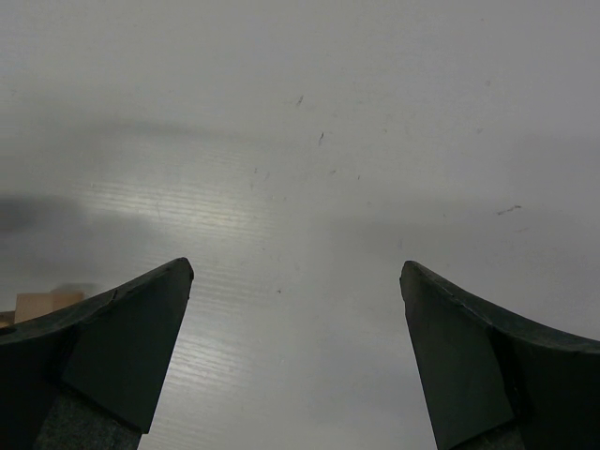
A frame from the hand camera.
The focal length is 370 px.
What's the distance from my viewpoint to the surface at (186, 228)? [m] 0.288 metres
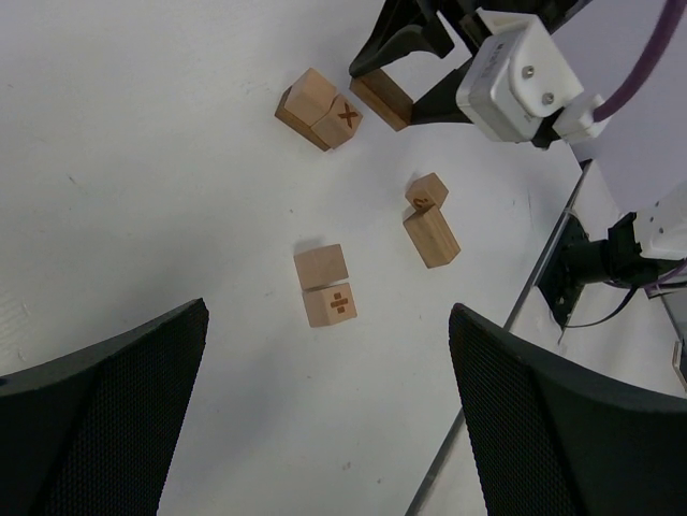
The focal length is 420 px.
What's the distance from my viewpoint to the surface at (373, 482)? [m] 0.369 metres
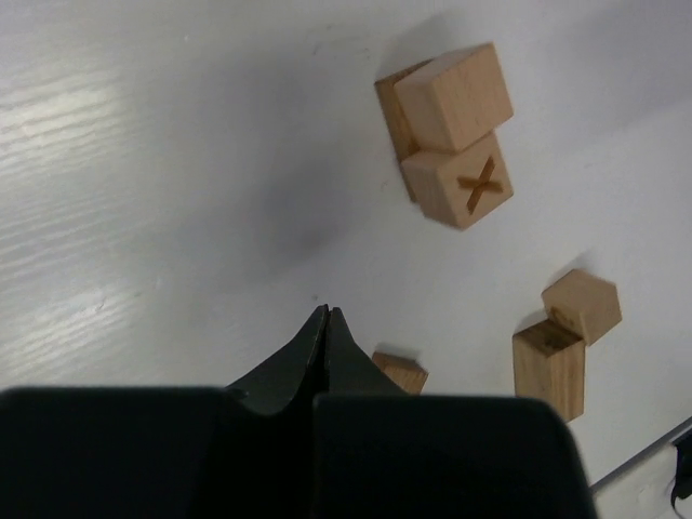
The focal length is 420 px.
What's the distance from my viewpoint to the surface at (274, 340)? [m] 0.207 metres
